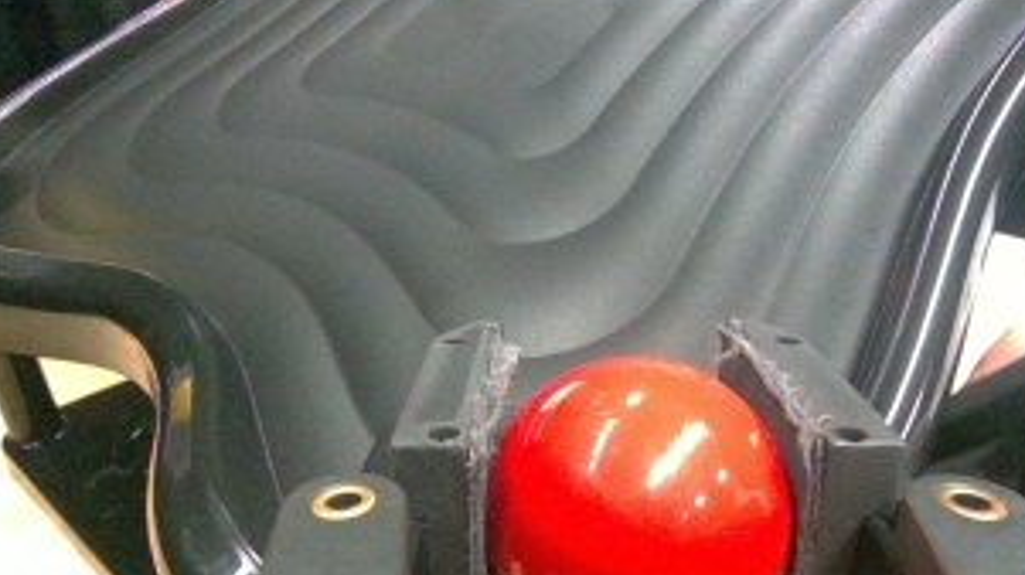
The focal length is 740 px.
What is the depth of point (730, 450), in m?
0.078
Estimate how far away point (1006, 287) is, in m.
0.455
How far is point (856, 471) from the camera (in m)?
0.076
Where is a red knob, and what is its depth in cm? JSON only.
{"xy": [641, 508], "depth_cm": 7.3}
